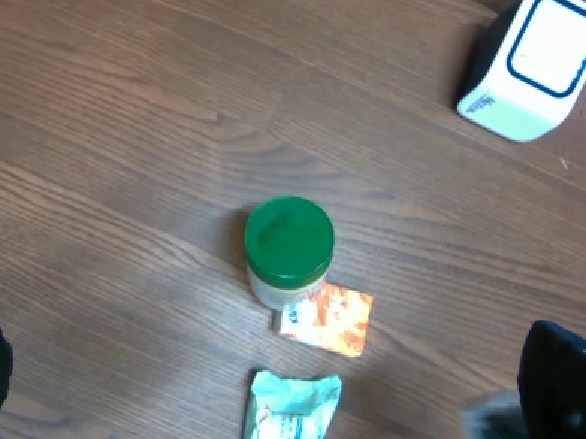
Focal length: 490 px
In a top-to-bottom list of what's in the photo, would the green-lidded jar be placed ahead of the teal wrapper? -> yes
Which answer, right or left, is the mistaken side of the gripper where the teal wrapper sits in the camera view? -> left
